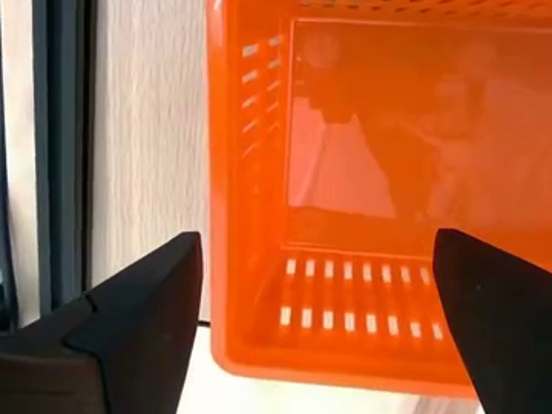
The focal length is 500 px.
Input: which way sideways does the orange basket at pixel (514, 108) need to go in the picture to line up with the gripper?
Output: Left
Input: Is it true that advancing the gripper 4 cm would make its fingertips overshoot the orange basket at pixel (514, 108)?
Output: No
